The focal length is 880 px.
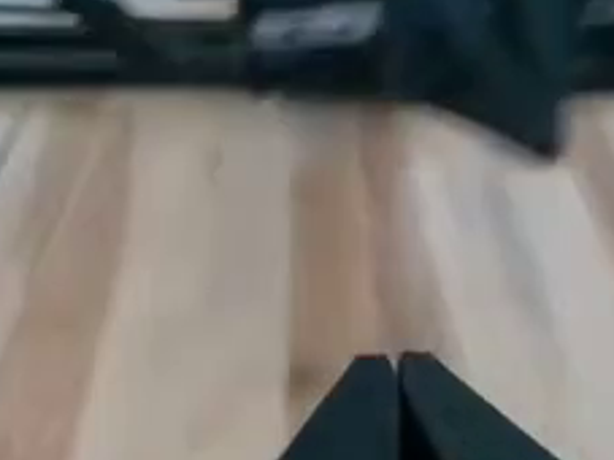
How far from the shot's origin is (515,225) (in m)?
0.487

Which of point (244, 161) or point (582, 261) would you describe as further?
point (244, 161)

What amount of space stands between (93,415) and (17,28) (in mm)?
389

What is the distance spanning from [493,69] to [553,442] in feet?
0.516

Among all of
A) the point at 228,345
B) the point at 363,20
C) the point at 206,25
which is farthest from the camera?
the point at 206,25

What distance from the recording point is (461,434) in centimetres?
8.1

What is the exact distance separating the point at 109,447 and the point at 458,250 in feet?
0.692

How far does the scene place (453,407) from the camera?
0.290ft

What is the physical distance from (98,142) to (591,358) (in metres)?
0.325

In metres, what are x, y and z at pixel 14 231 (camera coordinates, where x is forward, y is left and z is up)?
(0.478, 0.159, -0.001)

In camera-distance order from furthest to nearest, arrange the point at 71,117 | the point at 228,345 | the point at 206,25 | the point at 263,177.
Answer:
1. the point at 206,25
2. the point at 71,117
3. the point at 263,177
4. the point at 228,345

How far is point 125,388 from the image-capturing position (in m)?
0.384

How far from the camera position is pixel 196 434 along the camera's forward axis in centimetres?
36.3

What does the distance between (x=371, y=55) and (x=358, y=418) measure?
0.264 m

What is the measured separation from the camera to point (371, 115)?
1.936 feet

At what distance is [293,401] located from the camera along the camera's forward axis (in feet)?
1.244

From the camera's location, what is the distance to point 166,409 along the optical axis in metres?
0.374

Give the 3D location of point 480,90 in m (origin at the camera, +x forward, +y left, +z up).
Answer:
(0.311, -0.061, 0.049)

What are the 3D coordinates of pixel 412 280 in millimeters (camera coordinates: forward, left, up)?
(447, -53, -26)

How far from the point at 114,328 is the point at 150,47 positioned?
0.263 m

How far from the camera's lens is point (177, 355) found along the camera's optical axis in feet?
1.314

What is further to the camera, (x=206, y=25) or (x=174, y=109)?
(x=206, y=25)

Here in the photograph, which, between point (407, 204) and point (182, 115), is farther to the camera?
point (182, 115)
